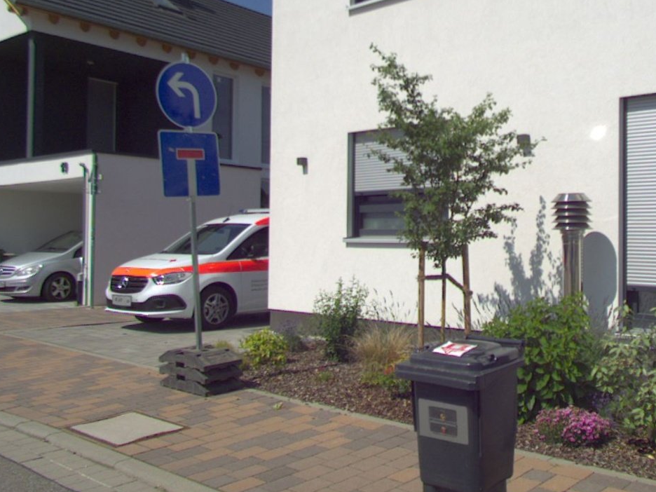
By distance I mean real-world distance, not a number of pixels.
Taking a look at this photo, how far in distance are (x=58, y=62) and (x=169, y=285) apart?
1157cm

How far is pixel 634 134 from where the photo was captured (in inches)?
252

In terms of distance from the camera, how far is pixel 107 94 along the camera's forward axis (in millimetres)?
21612

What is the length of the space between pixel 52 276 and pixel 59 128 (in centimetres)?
649

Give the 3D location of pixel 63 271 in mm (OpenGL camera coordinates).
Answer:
(-5393, -497, -15546)

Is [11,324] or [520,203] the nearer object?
[520,203]

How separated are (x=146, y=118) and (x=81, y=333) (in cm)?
1202

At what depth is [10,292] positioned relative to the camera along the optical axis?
15351 millimetres

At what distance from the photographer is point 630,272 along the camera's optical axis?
21.2ft

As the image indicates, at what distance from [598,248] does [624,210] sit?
1.43 feet

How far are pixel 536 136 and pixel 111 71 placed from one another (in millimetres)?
15759

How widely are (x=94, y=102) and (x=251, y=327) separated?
504 inches

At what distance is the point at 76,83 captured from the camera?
20.8 metres

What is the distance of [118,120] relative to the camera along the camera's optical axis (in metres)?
21.7

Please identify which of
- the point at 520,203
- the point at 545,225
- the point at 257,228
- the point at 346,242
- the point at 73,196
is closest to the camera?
the point at 520,203

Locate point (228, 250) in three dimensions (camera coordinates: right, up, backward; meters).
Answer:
(-1.71, -0.07, -12.89)

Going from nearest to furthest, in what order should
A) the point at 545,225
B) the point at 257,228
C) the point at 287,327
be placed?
the point at 545,225 → the point at 287,327 → the point at 257,228

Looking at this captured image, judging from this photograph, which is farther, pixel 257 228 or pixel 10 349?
pixel 257 228

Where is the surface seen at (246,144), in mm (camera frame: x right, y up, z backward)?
(-2304, 2897, -20875)

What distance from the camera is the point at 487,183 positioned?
20.5 ft

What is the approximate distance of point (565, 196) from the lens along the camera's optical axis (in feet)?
22.5

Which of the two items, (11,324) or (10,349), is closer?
(10,349)

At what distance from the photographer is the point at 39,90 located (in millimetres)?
16917
